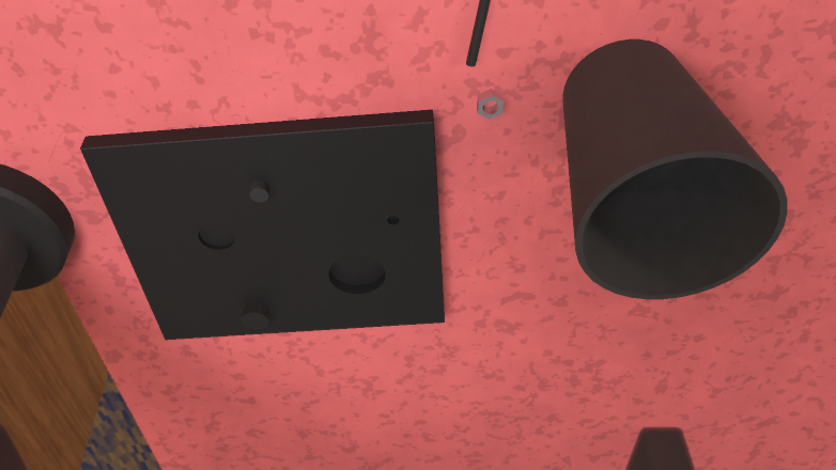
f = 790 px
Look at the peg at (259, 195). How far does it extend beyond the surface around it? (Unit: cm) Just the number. 0.7
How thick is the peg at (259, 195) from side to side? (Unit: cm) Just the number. 1.0
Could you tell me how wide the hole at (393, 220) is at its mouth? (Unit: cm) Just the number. 0.7
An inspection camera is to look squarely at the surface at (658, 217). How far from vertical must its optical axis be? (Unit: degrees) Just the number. 83
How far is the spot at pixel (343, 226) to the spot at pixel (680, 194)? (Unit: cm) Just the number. 18.4
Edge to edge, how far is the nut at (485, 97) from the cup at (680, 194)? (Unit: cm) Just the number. 3.0
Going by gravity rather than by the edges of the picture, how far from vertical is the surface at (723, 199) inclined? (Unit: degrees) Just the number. 7
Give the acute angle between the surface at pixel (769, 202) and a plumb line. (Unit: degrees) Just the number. 7
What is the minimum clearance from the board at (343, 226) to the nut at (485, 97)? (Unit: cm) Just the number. 2.3
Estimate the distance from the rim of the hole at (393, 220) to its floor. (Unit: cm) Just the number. 0.4
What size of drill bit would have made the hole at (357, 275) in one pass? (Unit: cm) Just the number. 3.5
